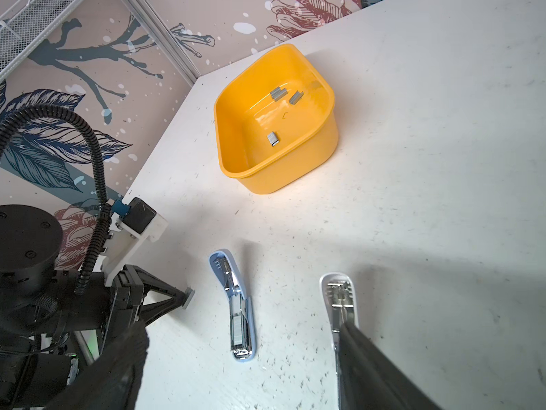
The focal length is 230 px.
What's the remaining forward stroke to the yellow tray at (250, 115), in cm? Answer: 41.8 cm
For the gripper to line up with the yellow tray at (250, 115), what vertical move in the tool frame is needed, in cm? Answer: 2.4 cm up
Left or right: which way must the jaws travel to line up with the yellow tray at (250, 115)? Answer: right
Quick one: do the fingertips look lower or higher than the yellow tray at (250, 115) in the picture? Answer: lower
